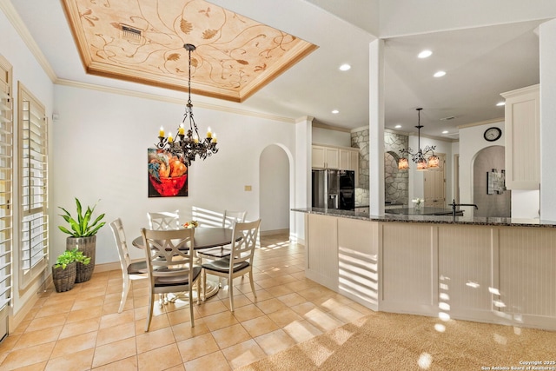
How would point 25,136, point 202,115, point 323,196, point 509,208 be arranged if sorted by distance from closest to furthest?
point 25,136
point 202,115
point 323,196
point 509,208

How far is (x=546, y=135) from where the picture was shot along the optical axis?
7.84 feet

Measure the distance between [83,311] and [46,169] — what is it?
183 centimetres

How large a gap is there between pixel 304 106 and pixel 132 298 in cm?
414

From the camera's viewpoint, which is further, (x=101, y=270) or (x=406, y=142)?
(x=406, y=142)

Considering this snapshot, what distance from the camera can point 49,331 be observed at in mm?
2340

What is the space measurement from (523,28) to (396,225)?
229cm

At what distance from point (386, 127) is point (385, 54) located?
156 inches

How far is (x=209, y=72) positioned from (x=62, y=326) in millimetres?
3542

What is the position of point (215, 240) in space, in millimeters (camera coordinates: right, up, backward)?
(-709, -625, -2912)

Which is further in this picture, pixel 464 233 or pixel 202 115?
pixel 202 115

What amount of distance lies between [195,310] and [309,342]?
4.22 feet

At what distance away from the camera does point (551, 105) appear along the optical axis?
2361 mm

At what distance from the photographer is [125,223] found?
4.13 m

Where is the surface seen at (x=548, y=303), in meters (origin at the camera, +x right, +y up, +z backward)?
(2.39, -1.04, -2.26)

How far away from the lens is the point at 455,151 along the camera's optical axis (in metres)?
8.12

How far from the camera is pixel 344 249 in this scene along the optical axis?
10.1 feet

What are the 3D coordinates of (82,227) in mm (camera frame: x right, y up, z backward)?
(-2697, -577, -3527)

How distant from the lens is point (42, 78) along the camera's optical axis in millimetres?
3193

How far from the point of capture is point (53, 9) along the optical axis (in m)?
2.28

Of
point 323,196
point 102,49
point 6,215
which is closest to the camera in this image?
point 6,215

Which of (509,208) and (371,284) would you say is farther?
(509,208)

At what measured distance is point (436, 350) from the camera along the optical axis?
2.02m
